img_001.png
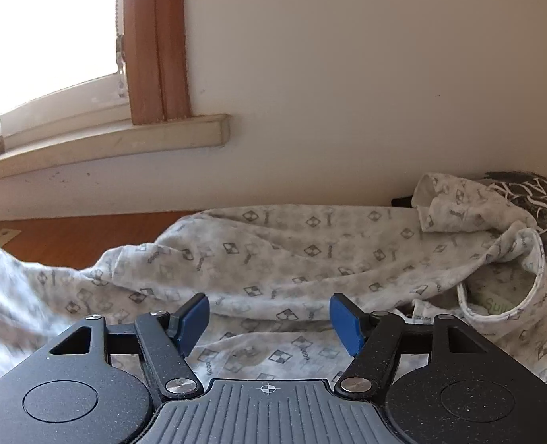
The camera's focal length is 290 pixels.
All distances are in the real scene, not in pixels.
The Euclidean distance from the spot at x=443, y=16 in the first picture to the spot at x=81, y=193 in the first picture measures 505 mm.
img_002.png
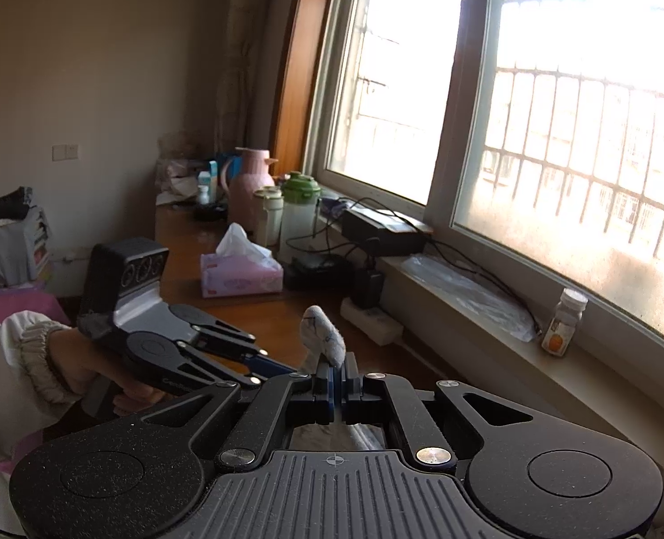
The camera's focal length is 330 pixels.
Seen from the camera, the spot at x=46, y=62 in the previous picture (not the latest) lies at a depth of 311 mm.
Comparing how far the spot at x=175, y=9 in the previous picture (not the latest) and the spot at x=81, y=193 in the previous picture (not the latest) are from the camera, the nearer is the spot at x=175, y=9 in the previous picture (not the latest).
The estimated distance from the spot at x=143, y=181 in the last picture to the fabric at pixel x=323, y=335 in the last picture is 1849 mm.
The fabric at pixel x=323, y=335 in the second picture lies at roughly 124 mm from the camera.
